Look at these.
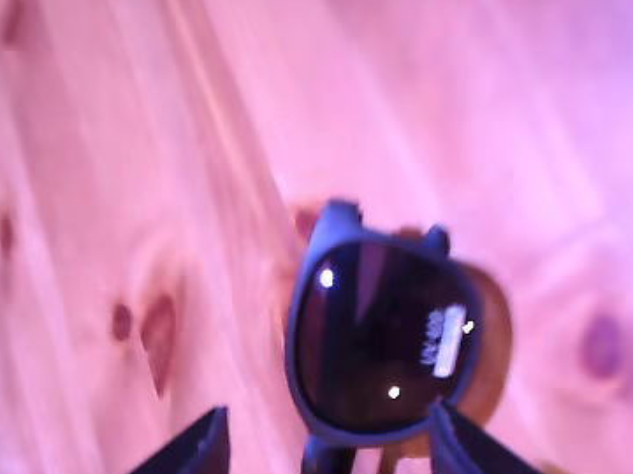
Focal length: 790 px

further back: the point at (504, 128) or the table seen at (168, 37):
the table seen at (168, 37)
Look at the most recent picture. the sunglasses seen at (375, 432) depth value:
209 mm
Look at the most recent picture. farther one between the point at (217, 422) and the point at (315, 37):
the point at (315, 37)
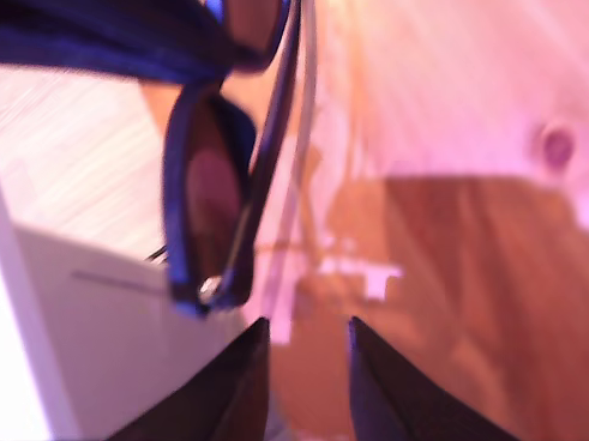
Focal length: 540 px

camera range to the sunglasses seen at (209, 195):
121 mm
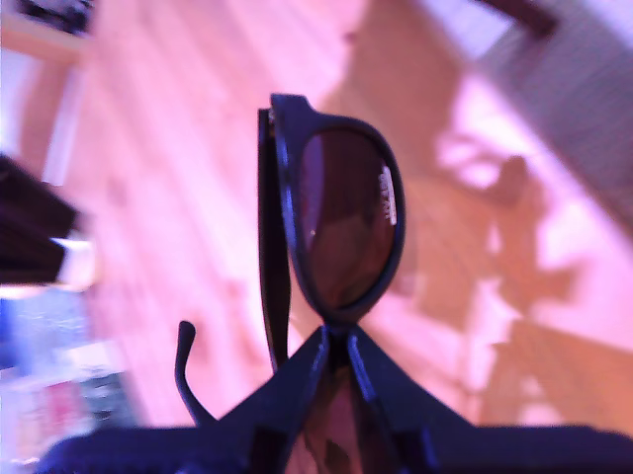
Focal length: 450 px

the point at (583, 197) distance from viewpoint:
163 mm
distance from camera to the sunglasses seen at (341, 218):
118 mm
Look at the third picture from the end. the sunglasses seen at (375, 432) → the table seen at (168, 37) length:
189 mm
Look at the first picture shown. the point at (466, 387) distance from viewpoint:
205 mm
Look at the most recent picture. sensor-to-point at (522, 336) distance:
183 mm
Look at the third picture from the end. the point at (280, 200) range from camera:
274 mm
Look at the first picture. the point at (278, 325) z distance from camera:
271 mm
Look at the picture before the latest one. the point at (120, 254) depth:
280 mm
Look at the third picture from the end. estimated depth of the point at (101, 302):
340 mm
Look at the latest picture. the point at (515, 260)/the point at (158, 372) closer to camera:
the point at (515, 260)
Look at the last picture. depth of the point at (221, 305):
348 mm
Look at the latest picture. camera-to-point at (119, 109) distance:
444 mm
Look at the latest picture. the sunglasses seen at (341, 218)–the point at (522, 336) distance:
110 mm
